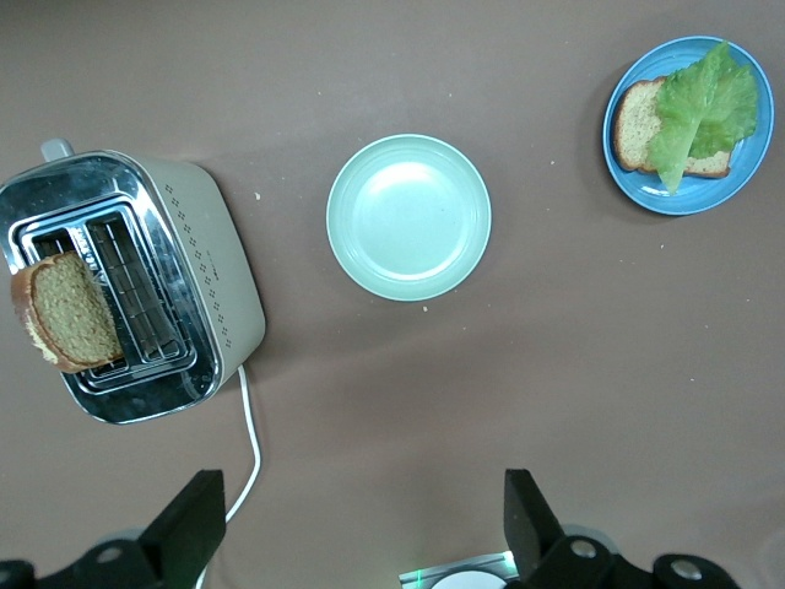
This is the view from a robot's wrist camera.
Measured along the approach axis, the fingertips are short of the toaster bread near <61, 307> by 25 cm.
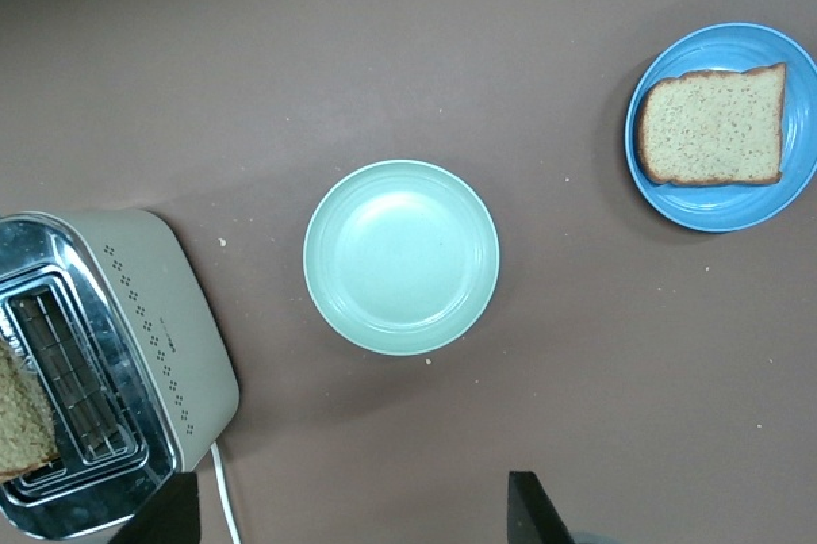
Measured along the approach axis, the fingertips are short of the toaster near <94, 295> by 22 cm.
